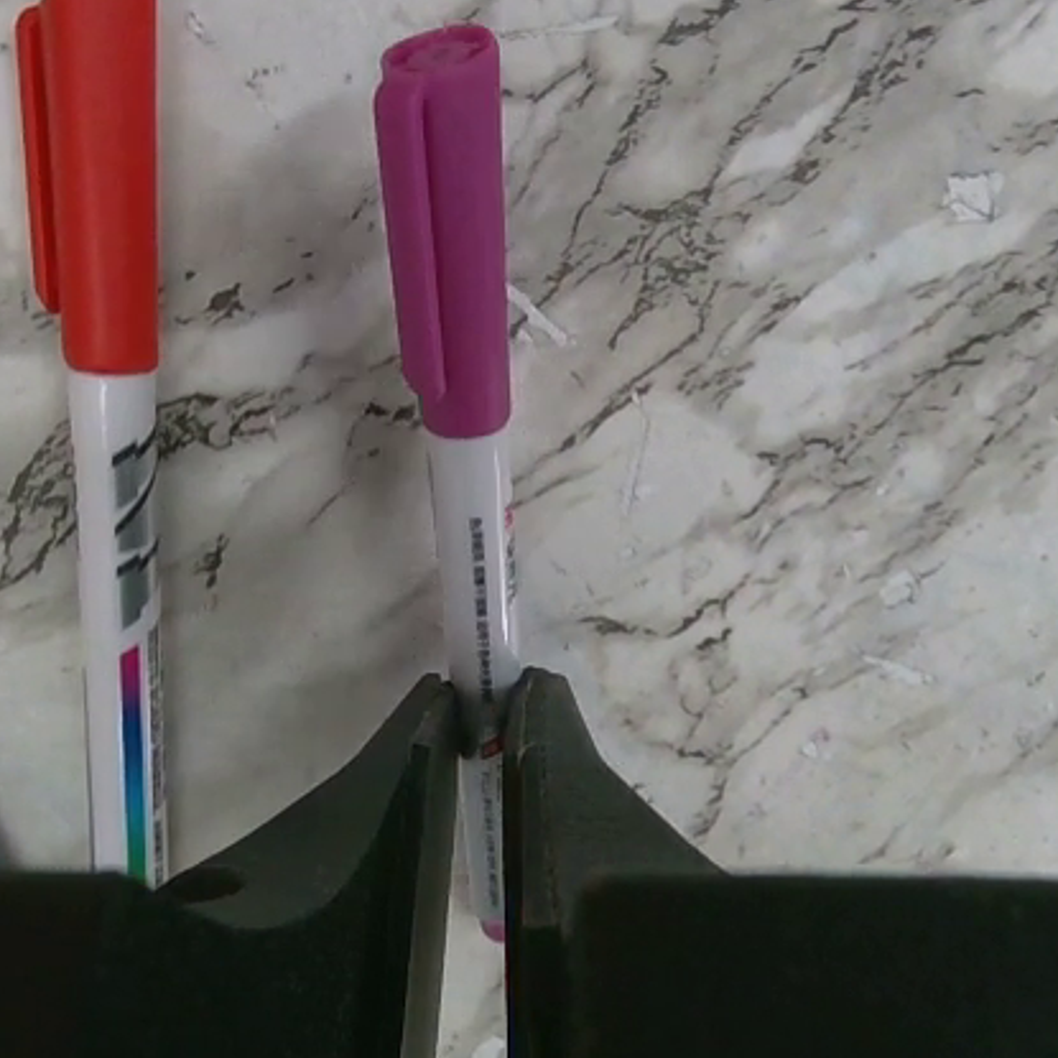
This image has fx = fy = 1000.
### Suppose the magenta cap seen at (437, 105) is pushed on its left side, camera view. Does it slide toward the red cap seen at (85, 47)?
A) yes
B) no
B)

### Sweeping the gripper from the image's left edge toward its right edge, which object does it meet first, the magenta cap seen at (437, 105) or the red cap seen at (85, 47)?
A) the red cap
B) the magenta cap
A)

